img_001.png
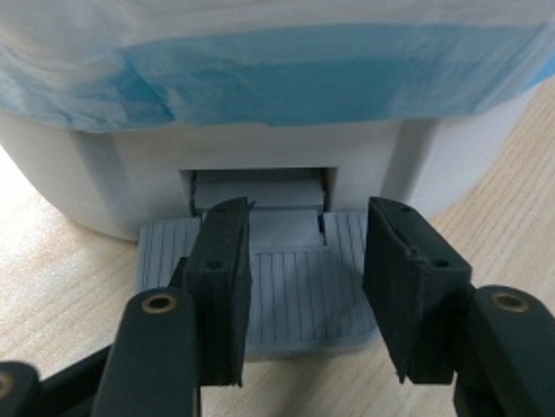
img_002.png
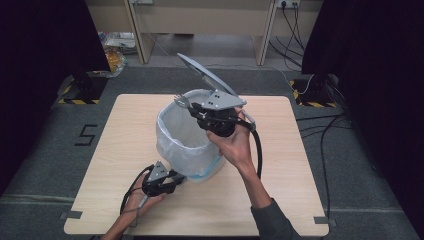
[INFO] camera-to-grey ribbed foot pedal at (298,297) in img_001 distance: 96 millimetres
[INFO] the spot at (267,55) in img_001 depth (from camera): 64 millimetres
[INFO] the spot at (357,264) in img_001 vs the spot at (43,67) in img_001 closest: the spot at (43,67) in img_001
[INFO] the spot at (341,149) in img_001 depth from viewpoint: 104 millimetres
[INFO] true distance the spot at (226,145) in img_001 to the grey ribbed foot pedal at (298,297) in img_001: 39 millimetres
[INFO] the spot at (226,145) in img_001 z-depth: 100 millimetres
